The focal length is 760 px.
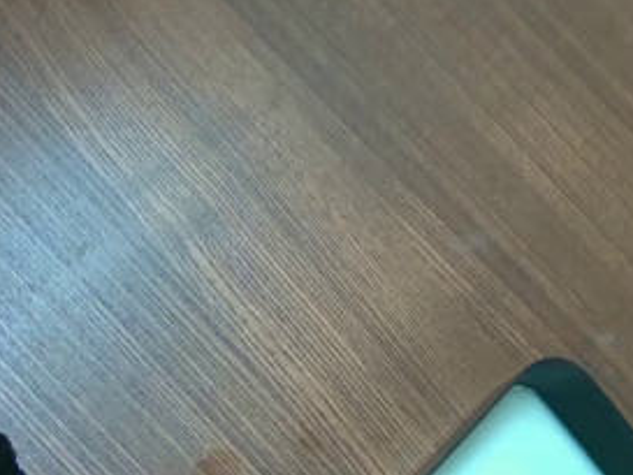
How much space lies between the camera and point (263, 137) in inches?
15.37

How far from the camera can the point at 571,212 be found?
0.423 m

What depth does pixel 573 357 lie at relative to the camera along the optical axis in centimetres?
39.5

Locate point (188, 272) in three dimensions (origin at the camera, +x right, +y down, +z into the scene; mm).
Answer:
(-58, 16, 360)

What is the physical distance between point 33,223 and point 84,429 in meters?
0.094

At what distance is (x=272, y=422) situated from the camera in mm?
348

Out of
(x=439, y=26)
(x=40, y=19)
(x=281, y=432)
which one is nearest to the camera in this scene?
(x=281, y=432)

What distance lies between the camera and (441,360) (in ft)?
1.235

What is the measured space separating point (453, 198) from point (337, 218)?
68 millimetres

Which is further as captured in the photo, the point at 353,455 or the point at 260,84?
the point at 260,84

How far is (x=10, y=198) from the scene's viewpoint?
351mm

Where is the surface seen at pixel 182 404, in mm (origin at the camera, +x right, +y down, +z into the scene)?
(-58, 73, 341)

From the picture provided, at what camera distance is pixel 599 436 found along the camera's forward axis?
1.181ft

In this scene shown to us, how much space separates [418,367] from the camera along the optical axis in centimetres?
37.2

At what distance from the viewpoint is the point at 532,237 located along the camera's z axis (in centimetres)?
41.2

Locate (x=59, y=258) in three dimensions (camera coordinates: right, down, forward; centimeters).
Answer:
(-11.2, 0.9, 34.8)

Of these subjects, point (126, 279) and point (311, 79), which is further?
point (311, 79)

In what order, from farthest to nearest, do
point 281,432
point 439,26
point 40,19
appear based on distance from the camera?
1. point 439,26
2. point 40,19
3. point 281,432

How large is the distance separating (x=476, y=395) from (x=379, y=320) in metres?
0.062

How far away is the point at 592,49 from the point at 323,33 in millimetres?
179

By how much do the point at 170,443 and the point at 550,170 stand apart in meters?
0.253

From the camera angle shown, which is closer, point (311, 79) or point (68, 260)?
point (68, 260)

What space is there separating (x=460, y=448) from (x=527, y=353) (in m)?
0.065
